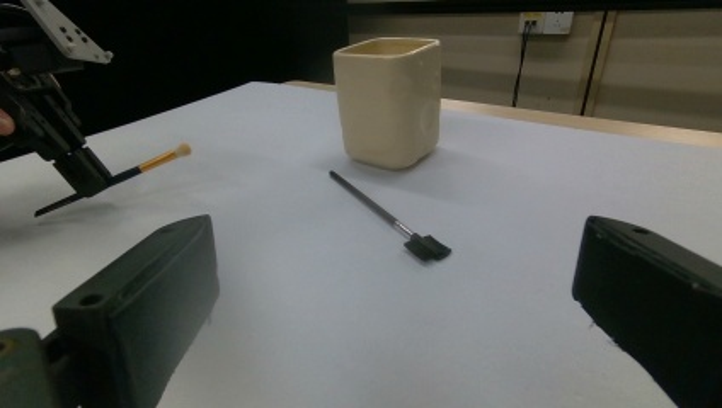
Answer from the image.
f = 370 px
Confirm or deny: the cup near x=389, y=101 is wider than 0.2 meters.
nope

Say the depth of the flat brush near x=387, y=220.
0.298 meters

